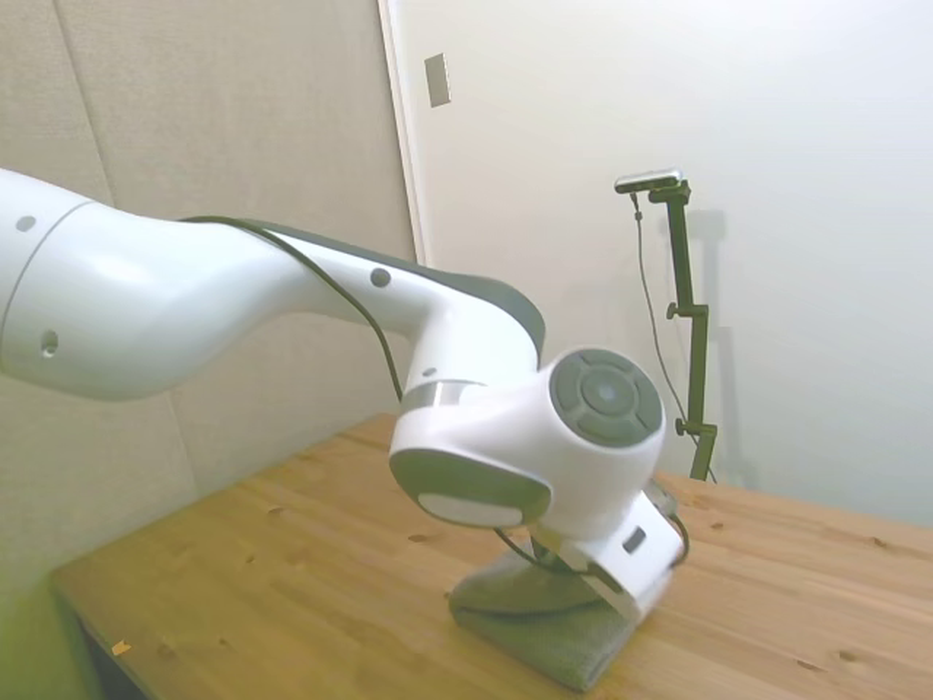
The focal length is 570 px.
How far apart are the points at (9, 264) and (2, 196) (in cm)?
4.1
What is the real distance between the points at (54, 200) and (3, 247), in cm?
3.9
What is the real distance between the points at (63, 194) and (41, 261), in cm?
5.4
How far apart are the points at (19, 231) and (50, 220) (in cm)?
1.4
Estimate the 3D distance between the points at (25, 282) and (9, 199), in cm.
4.8
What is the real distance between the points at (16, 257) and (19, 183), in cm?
5.3
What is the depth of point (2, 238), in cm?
28.0
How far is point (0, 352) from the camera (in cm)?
29.0
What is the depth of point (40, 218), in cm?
29.2
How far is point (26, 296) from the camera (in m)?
0.281
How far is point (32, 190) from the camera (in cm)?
30.4
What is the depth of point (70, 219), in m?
0.300
